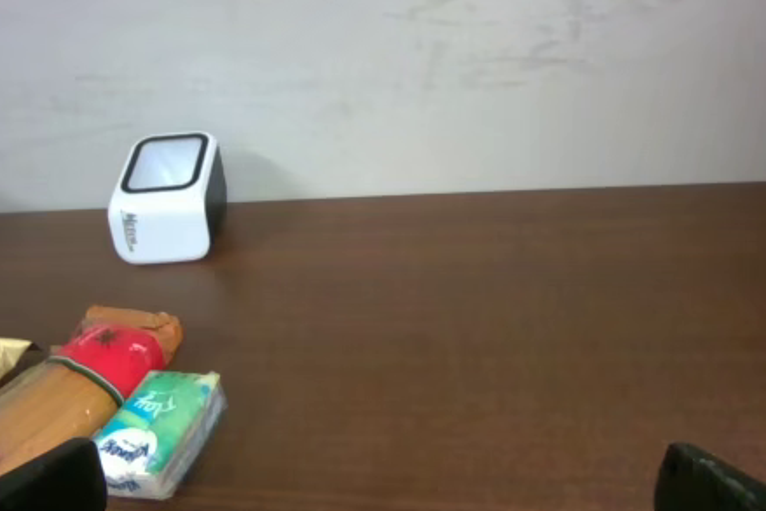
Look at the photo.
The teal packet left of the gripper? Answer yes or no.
Yes.
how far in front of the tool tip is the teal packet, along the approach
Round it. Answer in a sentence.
In the gripper's forward direction, the gap from the tips to the teal packet measures 16 centimetres.
